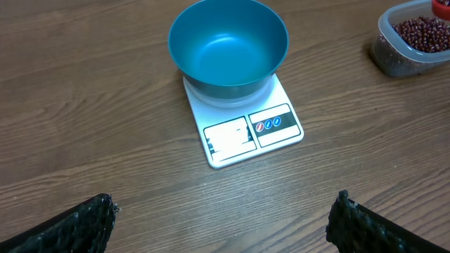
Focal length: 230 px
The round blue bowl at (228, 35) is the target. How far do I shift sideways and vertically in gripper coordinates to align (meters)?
Right 0.005 m, up 0.041 m.
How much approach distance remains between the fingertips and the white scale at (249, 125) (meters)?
0.244 m.
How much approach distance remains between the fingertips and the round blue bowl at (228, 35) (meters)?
0.349 m.
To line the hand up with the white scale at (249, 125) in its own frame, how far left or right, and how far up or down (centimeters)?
Right 3.6 cm, down 8.0 cm.
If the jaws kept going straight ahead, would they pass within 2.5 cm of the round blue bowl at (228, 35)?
No.
